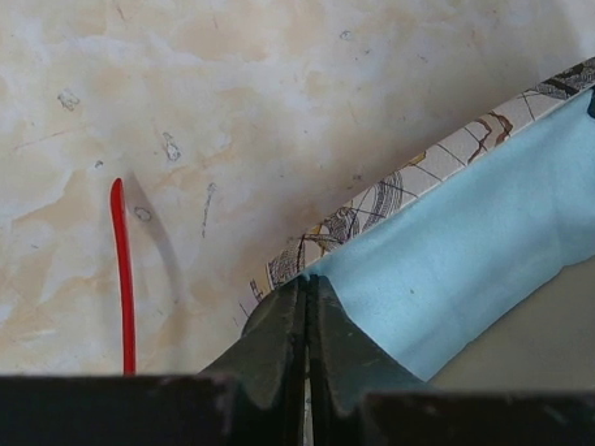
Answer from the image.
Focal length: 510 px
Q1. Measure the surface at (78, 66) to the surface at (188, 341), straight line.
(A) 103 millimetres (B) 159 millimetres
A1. A

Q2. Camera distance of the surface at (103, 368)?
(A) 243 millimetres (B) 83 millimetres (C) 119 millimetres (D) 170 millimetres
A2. D

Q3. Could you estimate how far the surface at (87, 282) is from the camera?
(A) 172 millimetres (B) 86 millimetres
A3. A

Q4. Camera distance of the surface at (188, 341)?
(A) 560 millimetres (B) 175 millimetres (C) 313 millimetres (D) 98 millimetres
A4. B

